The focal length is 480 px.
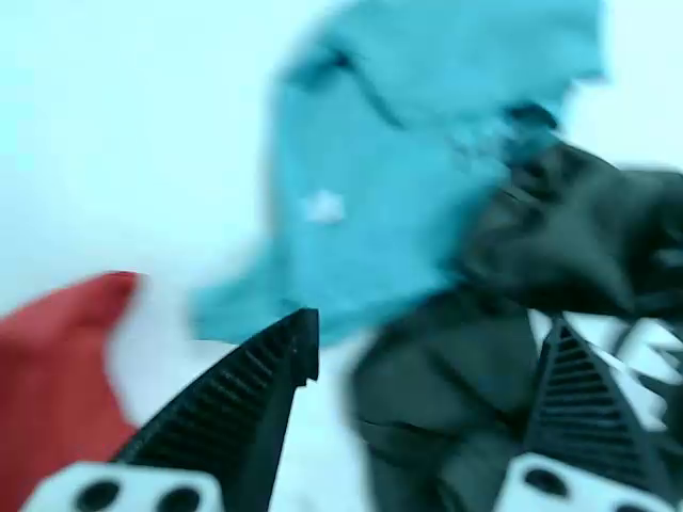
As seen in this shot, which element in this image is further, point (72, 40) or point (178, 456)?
point (72, 40)

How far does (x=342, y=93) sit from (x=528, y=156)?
112 mm

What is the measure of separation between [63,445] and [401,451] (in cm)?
17.0

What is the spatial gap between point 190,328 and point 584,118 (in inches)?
10.08

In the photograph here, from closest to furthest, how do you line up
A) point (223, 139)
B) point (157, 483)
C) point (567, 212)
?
1. point (157, 483)
2. point (567, 212)
3. point (223, 139)

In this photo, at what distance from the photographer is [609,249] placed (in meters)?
0.244

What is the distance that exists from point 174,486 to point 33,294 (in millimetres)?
262

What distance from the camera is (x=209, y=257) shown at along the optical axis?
0.918 ft

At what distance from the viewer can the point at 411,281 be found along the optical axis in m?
0.267

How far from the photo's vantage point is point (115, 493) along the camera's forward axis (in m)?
0.073

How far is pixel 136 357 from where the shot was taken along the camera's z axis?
0.276 metres

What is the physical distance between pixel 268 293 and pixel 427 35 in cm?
17.6

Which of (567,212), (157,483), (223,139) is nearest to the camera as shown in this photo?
(157,483)

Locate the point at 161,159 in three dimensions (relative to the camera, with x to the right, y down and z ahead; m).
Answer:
(-0.107, -0.057, 0.288)

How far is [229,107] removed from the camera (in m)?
0.289

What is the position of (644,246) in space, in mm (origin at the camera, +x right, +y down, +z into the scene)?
(154, -5, 246)

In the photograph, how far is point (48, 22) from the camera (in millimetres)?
303

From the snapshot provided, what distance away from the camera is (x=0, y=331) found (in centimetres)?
22.6

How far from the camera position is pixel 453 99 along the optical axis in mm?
275

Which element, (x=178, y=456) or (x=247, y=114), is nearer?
(x=178, y=456)

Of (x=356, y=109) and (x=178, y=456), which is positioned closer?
(x=178, y=456)

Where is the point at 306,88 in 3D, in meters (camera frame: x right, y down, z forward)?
(-0.020, -0.099, 0.285)

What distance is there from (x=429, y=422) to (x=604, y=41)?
24.1cm
